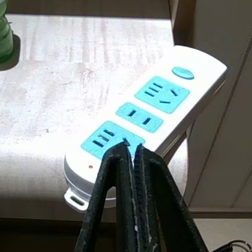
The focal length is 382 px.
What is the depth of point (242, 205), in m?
1.084
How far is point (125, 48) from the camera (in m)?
0.374
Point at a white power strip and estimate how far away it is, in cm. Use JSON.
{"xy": [145, 119], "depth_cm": 27.0}
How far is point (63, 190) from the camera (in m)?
0.298
